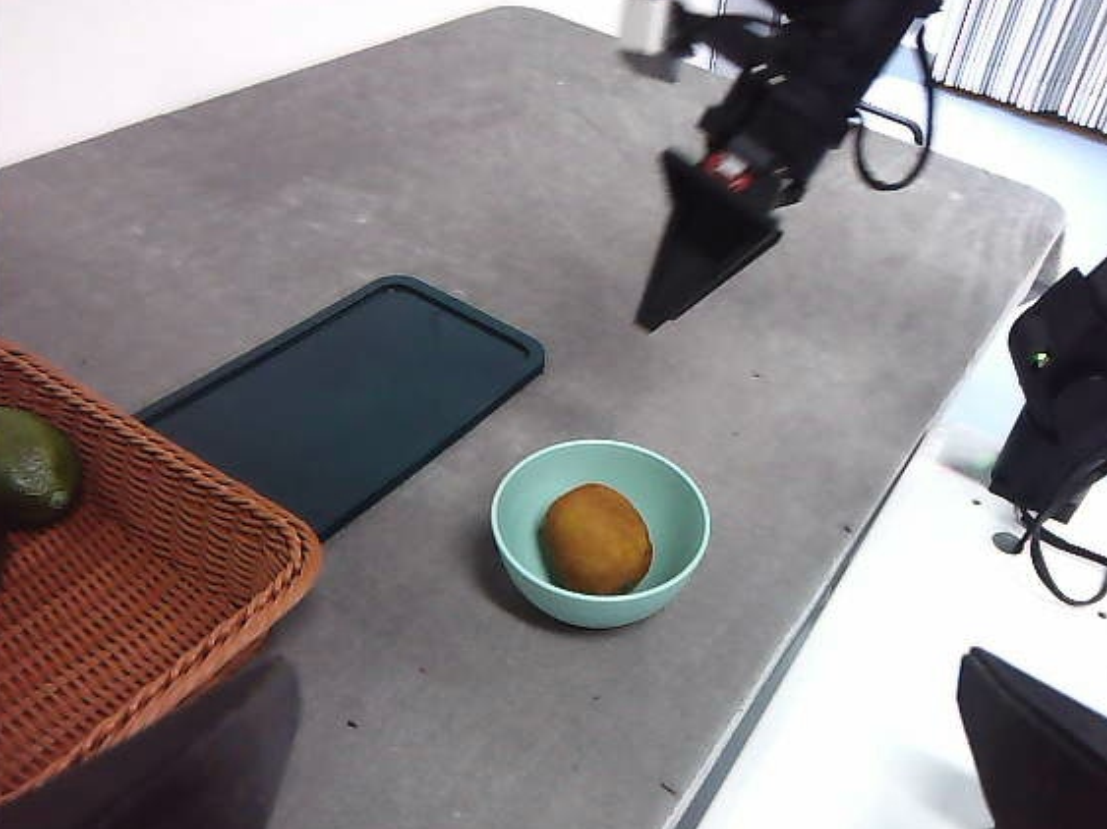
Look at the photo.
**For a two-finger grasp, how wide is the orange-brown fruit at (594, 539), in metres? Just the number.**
0.062

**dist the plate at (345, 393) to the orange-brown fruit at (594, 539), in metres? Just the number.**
0.232

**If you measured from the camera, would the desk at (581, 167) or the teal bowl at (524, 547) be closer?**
teal bowl

